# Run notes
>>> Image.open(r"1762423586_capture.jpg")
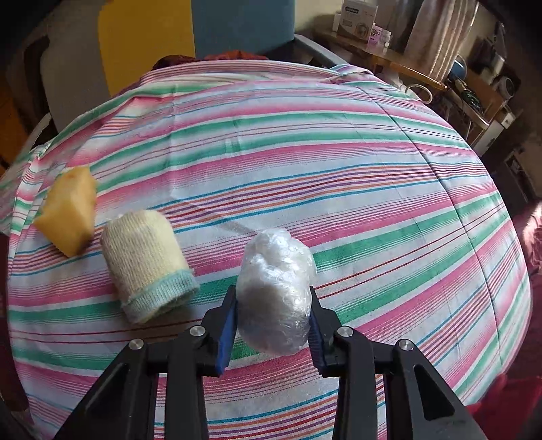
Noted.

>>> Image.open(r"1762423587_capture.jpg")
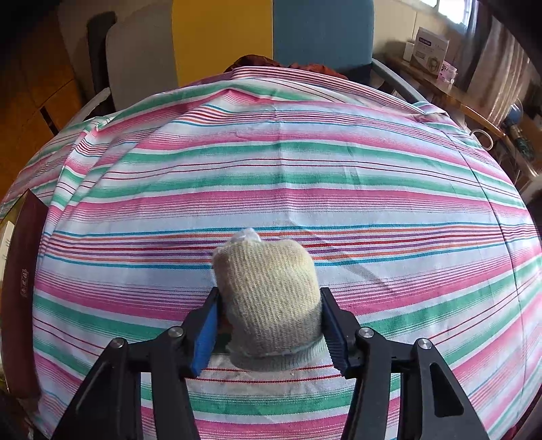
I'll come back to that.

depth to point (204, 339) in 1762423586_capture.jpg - 7.2 cm
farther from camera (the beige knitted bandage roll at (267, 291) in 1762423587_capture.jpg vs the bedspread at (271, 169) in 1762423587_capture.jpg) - the bedspread
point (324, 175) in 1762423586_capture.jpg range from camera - 19.3 cm
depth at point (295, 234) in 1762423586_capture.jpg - 16.4 cm
